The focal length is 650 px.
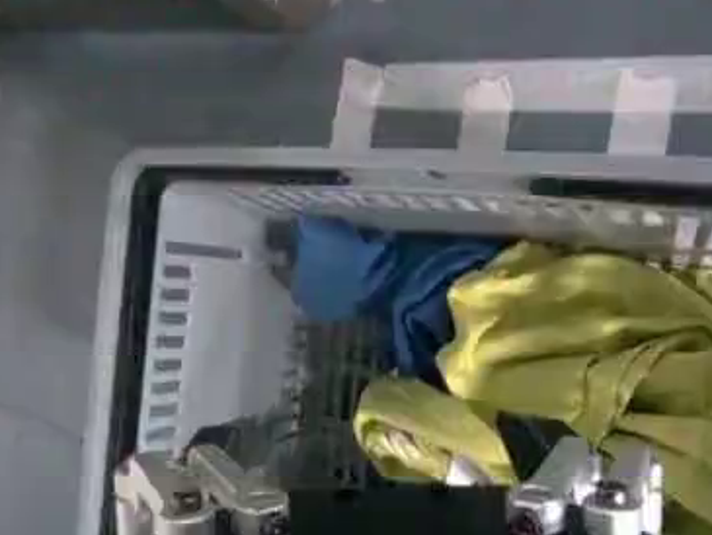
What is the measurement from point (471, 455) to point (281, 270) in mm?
231

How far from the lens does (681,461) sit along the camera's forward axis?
1.307ft

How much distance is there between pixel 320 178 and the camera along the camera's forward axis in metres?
0.387

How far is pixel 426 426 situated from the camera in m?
0.469

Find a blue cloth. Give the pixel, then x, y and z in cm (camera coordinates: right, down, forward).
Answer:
[373, 274], at (1.4, 0.6, 52.0)

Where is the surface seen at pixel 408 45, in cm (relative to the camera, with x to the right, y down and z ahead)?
(5.1, -21.6, 63.3)

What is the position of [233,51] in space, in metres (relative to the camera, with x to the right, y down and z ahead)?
(-0.138, -0.241, 0.724)

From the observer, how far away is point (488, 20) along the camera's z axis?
59.6cm

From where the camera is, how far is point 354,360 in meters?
0.578

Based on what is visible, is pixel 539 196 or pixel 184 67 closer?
pixel 539 196

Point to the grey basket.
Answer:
(129,403)

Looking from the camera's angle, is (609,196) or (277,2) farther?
(277,2)

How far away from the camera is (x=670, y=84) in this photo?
1.694ft

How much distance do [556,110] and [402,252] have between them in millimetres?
188

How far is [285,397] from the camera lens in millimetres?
590

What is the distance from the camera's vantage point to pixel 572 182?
0.304 metres

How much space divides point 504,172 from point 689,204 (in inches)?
3.47

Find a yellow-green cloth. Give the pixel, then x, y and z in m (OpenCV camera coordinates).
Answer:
(627, 364), at (0.174, 0.062, 0.412)

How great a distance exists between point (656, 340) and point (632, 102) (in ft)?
0.708
